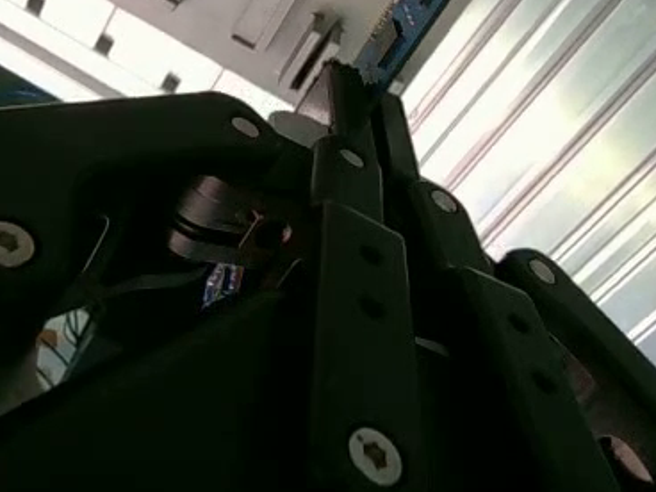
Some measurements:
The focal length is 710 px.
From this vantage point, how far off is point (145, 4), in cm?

33.4 centimeters.

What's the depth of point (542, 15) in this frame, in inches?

13.2 inches.

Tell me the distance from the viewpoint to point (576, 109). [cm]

36.4 centimeters.

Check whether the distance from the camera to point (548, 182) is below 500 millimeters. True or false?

True.

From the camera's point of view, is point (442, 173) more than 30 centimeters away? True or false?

True.

